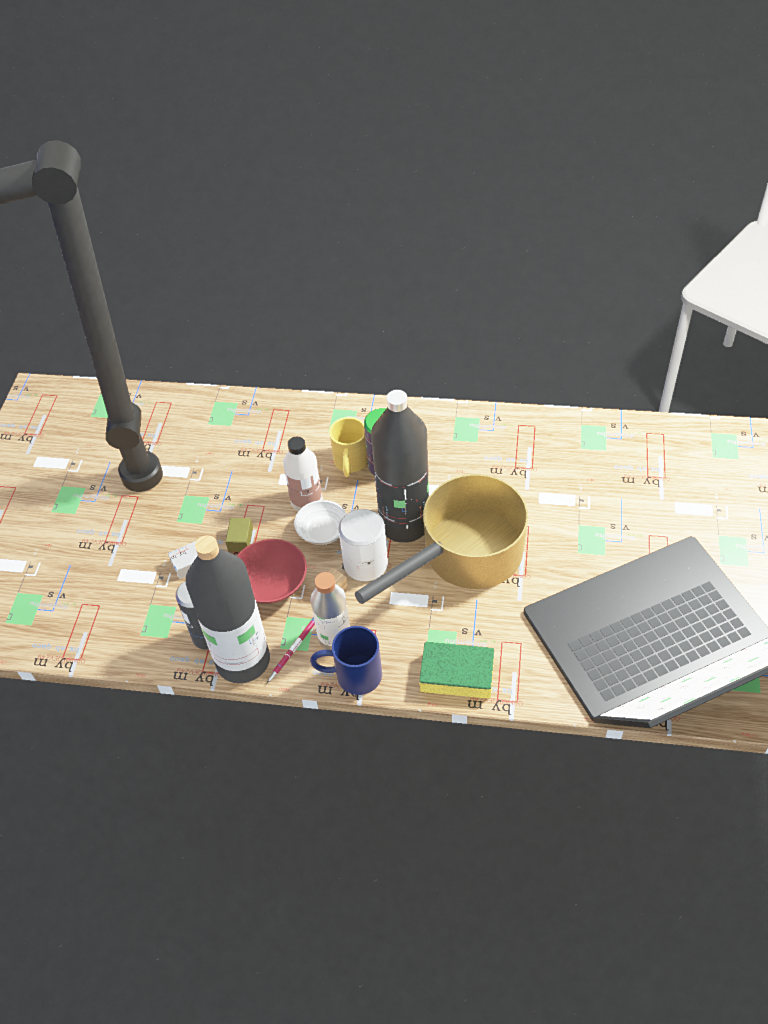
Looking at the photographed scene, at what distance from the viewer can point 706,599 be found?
1.663 meters

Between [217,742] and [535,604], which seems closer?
[535,604]

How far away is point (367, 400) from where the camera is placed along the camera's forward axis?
1.989m

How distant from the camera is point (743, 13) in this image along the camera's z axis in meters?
4.515

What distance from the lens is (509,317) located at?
11.203 ft

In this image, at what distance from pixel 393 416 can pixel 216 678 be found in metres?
0.497

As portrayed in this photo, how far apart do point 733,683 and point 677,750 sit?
3.799 ft

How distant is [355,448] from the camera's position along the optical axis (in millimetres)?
1834

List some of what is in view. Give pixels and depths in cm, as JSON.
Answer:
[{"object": "bowl", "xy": [319, 522], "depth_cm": 181.1}, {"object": "sponge", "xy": [457, 669], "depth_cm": 158.5}]

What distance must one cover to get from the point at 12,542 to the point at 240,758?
92.7 centimetres

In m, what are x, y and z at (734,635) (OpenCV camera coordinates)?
(0.546, 0.192, 1.621)

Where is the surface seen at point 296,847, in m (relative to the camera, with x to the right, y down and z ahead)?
(-0.199, 0.765, 2.372)

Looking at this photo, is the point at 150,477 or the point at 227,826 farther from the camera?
the point at 227,826

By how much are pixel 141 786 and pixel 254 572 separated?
985mm

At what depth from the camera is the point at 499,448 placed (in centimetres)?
189.8

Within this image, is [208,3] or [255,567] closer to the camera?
[255,567]

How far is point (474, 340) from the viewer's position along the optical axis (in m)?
3.357

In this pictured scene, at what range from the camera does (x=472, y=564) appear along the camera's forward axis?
165.5 centimetres
